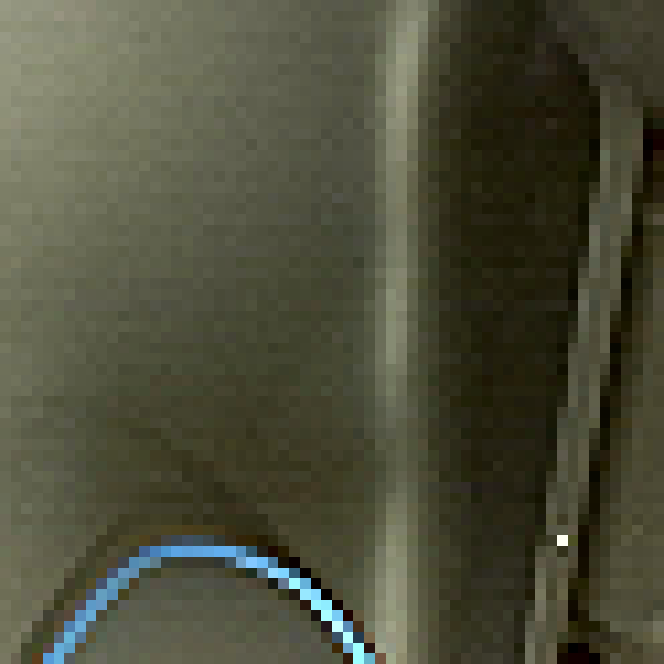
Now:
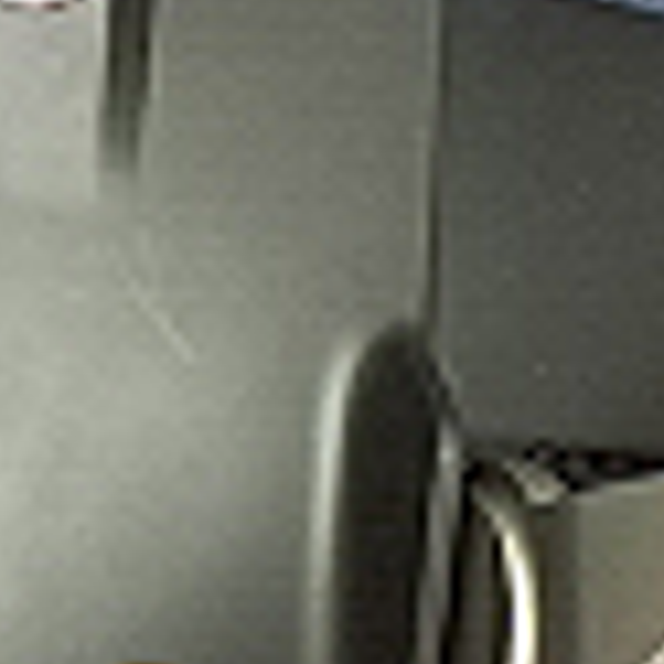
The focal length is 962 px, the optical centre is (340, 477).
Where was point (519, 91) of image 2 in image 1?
out of view
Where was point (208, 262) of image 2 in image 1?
out of view
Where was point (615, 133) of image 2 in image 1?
out of view
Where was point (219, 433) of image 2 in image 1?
[216, 124]
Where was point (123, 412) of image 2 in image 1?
[43, 92]
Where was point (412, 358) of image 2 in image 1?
out of view
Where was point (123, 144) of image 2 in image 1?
out of view
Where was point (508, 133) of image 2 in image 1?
out of view
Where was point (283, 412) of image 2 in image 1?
[321, 81]
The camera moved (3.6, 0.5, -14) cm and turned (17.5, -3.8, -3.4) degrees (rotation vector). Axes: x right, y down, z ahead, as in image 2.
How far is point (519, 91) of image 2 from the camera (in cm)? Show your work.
Match in image 1: out of view, so can't triangulate
Estimated depth ≈ 45.6 cm
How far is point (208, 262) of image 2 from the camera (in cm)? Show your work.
Match in image 1: out of view, so can't triangulate
Estimated depth ≈ 37.2 cm
